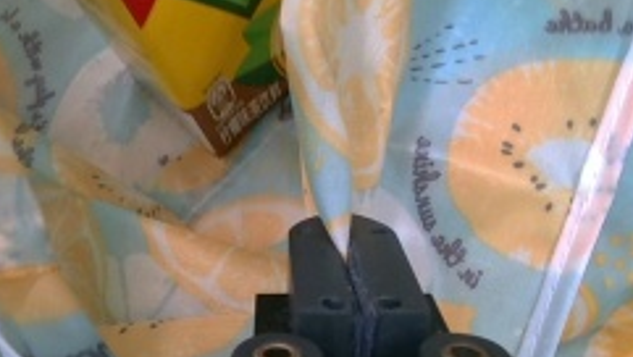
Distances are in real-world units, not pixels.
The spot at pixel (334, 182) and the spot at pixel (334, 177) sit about 1 mm from each other.
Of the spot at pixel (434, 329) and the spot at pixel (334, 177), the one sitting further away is the spot at pixel (334, 177).
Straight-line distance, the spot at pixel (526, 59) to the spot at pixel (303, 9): 82 mm.
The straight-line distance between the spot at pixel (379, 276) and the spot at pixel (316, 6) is 48 mm.
